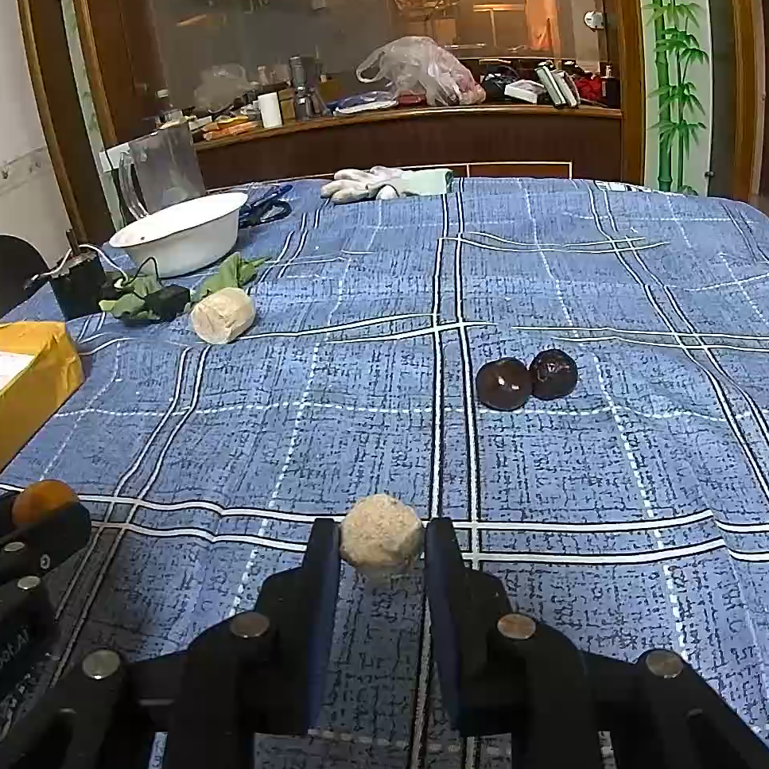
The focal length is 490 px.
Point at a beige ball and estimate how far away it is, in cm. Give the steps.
Position in the image: (382, 539)
Endpoints: (356, 569), (407, 505)
Size in pixels = √((407 - 356)² + (569 - 505)²) = 82 px
Actual size ≈ 2.0 cm
Depth = focal length × actual size / size in pixels = 490 × 2.0 / 82 = 12.0 cm
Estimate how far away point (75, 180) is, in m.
1.146
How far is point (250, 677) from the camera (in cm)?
6.6
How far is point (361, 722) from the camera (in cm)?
12.7
